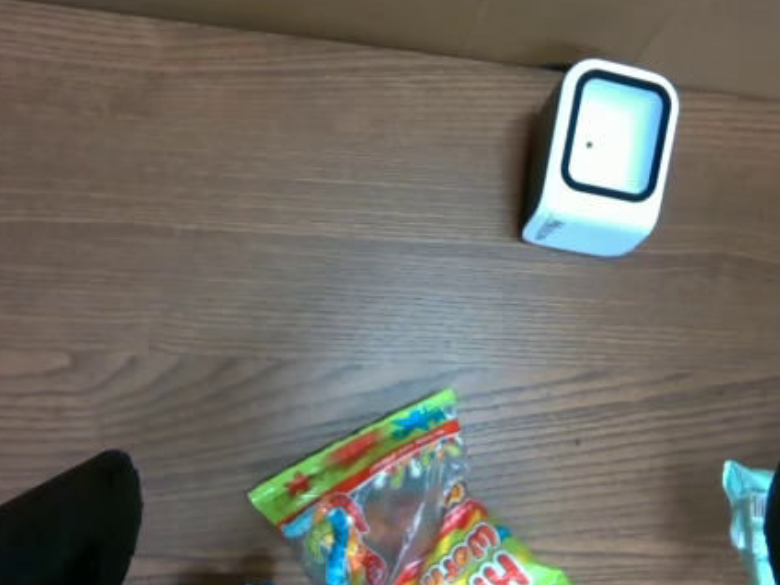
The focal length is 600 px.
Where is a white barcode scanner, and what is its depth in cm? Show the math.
Position in the image: (613, 107)
Opposite edges: (583, 253), (617, 65)
Apparent size = sqrt((617 - 583)^2 + (253 - 65)^2) = 191 px
Physical size: about 13.8 cm
Distance = focal length * physical size / apparent size = 600 * 13.8 / 191 = 43.4 cm
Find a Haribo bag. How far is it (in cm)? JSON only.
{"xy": [400, 541], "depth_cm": 35.8}
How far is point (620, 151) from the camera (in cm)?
42.0
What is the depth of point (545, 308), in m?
0.457
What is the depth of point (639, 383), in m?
0.457
